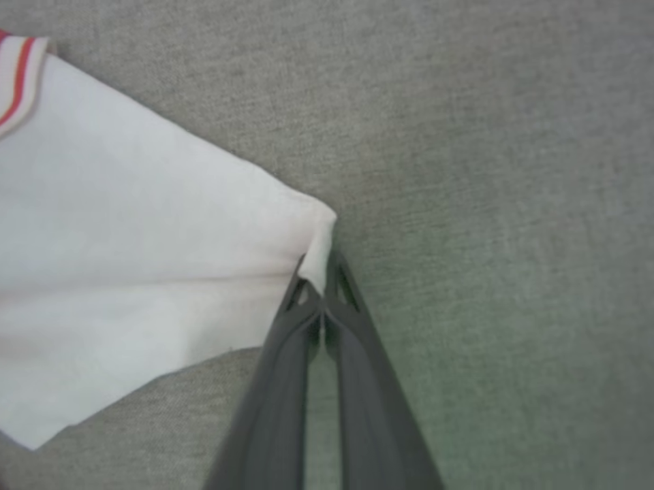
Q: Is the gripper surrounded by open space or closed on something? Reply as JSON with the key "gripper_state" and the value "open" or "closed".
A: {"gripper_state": "closed"}
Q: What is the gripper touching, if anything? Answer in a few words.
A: The edge of a white cloth
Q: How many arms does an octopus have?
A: An octopus has eight arms.
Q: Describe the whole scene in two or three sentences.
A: A piece of white fabric lies on a grey, woven-looking surface, with a bit of red-striped trim at the upper left. Dark gripper fingers reach in from the bottom and meet a corner of the fabric. The lower right of the surface has a greenish tint.
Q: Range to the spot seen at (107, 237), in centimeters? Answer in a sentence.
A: The spot seen at (107, 237) is at a depth of 10.1 centimetres.
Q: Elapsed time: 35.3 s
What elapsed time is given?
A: 35.3 s
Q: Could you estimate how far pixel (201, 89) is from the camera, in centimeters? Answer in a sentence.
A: From where the picture was taken, pixel (201, 89) is about 10.1 centimetres away.
